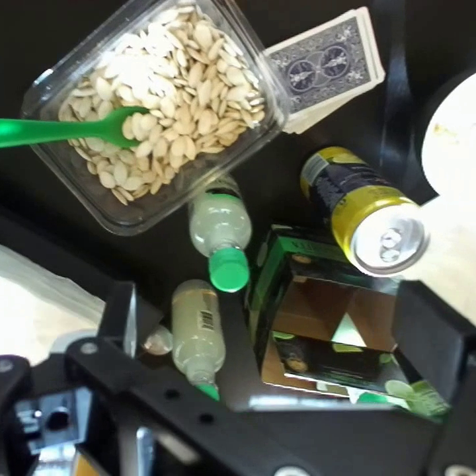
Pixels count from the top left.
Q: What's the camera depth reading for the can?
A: Roughly 12.7 inches
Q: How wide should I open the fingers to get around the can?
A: Roughly 2.0 inches
